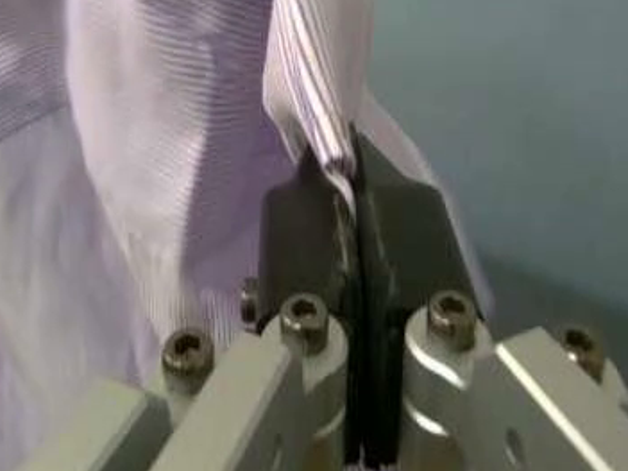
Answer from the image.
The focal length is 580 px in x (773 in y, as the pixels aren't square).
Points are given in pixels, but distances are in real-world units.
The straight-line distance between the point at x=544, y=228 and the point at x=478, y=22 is twenty centimetres.
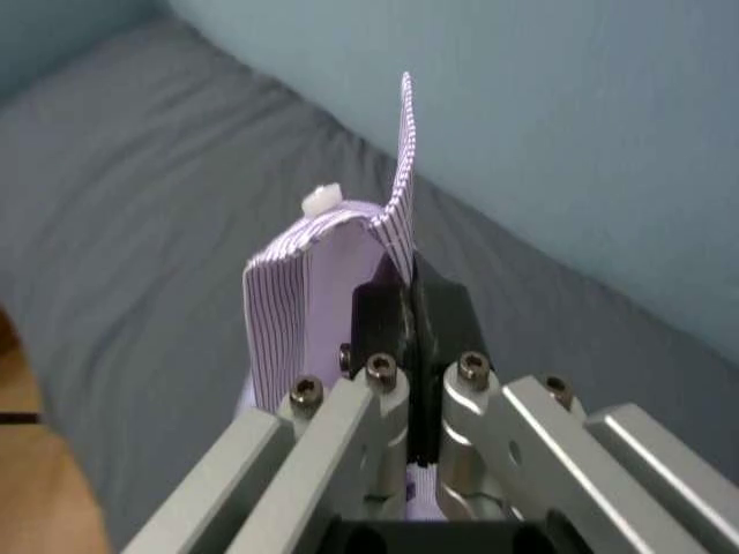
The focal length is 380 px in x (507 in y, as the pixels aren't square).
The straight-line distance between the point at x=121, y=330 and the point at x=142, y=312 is three centimetres.
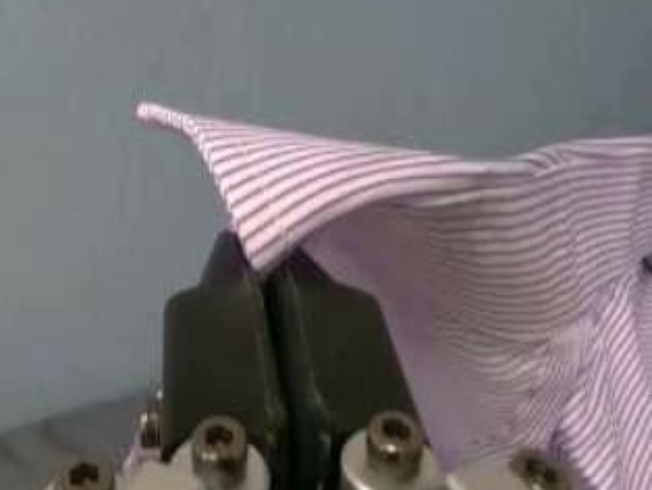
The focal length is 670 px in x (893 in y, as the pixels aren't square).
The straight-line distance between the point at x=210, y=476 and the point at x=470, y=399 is eleven centimetres.
